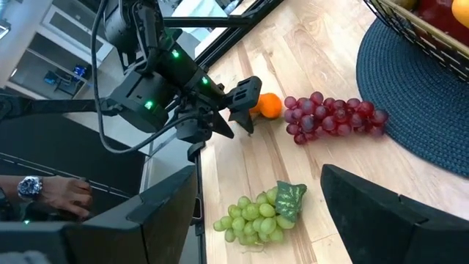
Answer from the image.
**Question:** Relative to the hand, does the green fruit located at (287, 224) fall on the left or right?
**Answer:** Right.

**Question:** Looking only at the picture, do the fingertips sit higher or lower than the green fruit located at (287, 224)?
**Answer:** Higher.

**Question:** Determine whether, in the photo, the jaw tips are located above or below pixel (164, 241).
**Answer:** Above.

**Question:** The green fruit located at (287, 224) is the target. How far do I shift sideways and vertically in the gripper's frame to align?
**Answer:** Right by 5.3 cm, down by 15.2 cm.

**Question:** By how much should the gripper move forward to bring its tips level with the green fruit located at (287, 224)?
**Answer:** 13.7 cm.

